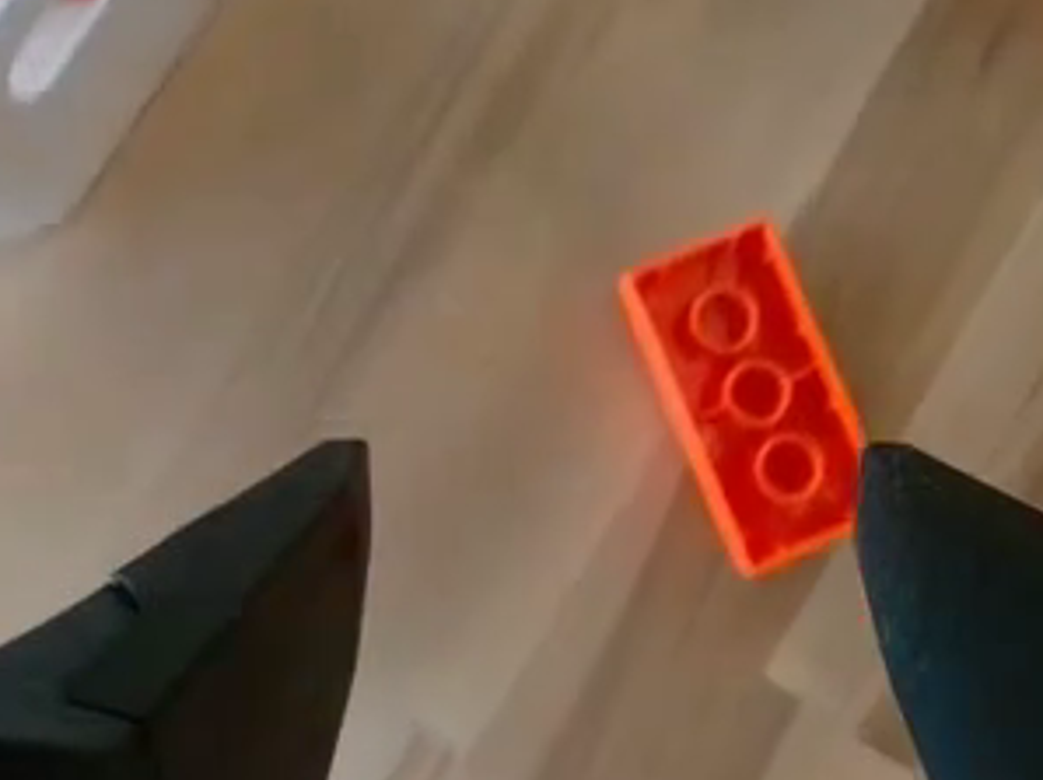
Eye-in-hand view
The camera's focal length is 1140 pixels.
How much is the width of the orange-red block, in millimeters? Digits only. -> 34
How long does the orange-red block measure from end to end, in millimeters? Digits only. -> 65
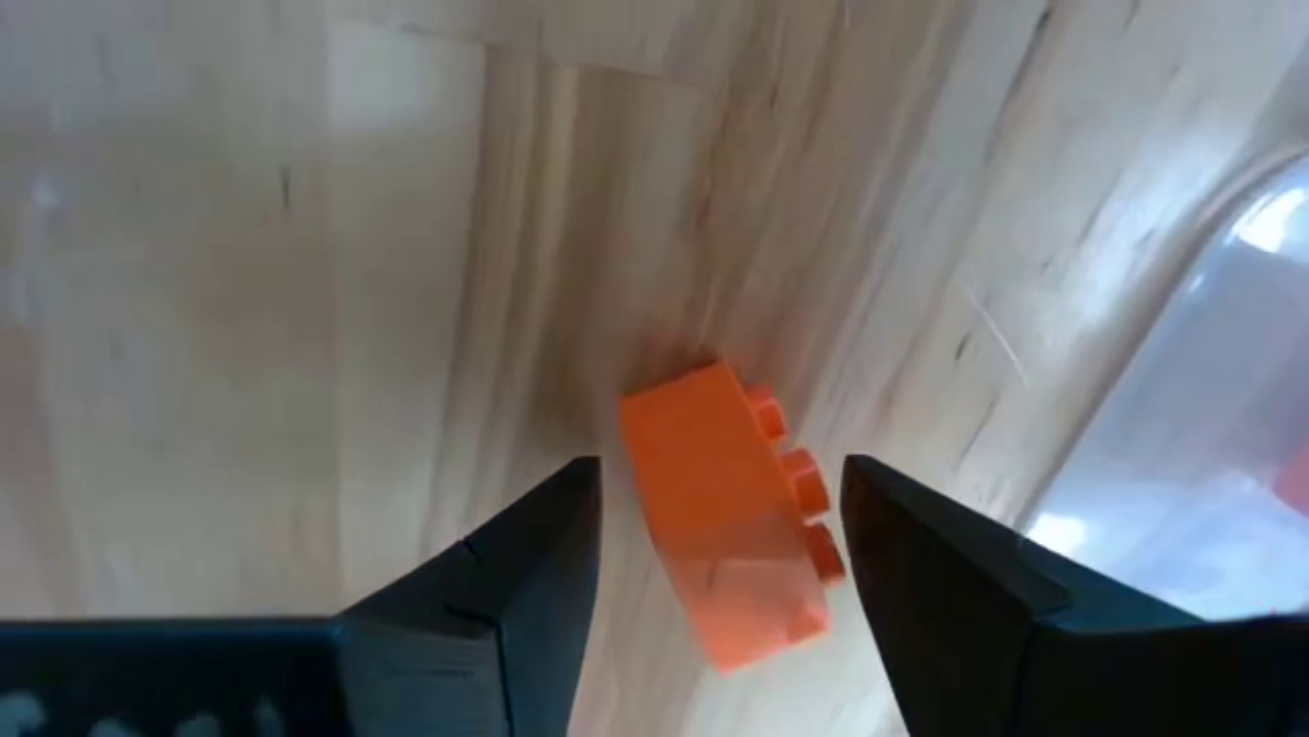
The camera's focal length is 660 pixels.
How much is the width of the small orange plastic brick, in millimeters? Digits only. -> 21
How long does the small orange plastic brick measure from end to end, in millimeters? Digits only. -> 43
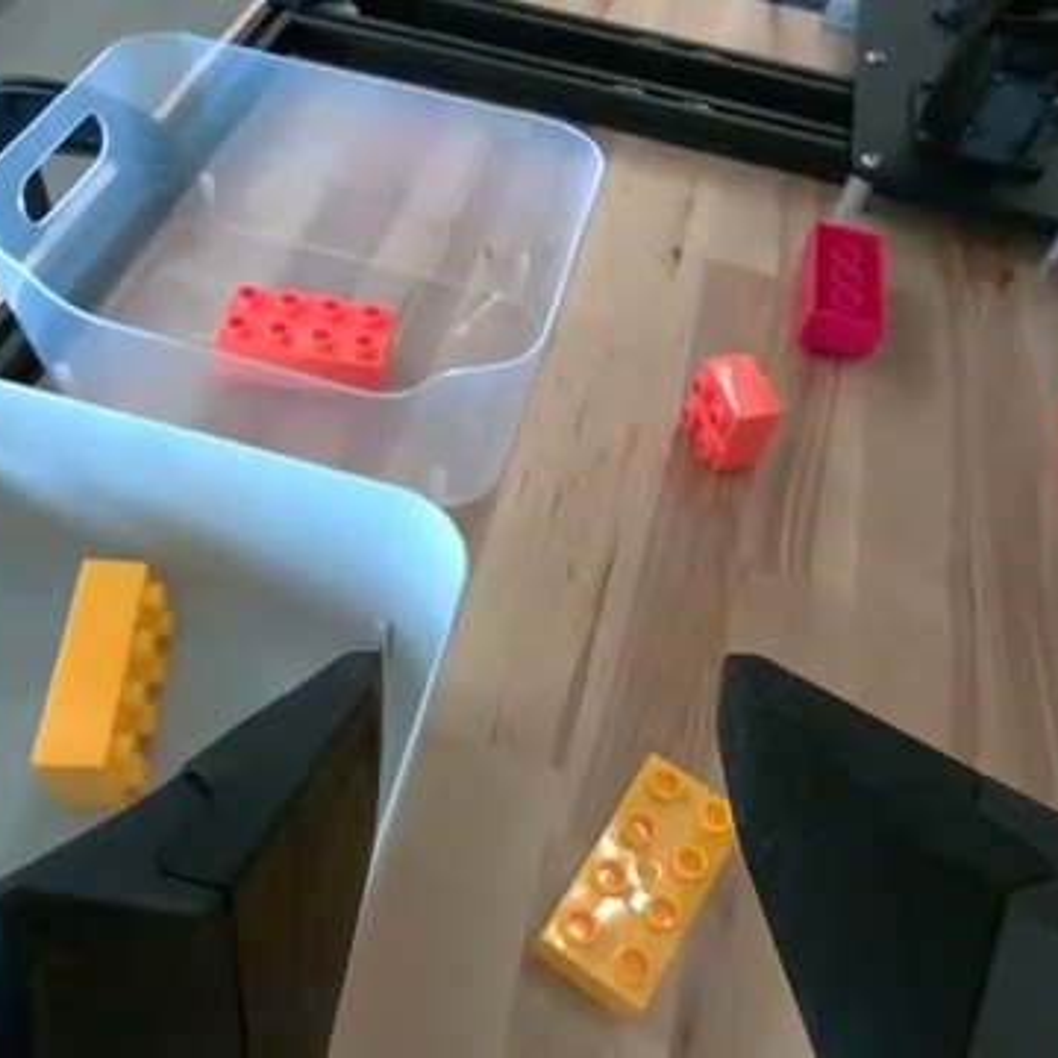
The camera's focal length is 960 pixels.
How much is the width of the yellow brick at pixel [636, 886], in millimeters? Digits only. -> 32
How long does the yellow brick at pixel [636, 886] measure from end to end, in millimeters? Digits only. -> 65
